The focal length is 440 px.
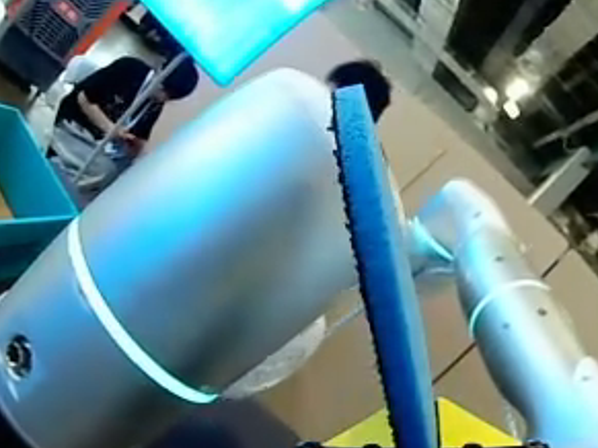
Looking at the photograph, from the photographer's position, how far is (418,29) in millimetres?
8148

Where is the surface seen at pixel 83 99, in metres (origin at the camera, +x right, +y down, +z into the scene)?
(-1.007, -0.537, 1.736)

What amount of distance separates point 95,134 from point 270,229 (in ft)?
6.365

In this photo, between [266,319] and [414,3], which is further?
[414,3]

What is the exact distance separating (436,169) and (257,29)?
1.122 metres

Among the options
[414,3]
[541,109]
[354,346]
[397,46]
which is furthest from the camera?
[397,46]

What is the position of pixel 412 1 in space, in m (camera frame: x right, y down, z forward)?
(2.026, -4.557, 7.803)

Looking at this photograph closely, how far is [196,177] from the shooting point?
147mm

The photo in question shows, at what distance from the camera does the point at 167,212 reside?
0.472 ft

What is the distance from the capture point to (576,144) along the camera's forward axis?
22.048ft

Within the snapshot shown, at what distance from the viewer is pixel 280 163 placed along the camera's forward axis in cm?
14.4

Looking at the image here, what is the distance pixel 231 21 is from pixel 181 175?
148.9 cm

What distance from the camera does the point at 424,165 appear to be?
208.9 centimetres

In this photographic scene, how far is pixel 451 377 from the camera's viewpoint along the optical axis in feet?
6.377

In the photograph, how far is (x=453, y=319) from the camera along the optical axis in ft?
6.396

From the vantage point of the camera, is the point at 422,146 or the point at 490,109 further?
the point at 490,109

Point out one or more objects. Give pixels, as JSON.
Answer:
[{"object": "insole", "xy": [387, 329]}]

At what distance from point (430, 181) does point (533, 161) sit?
7176 millimetres
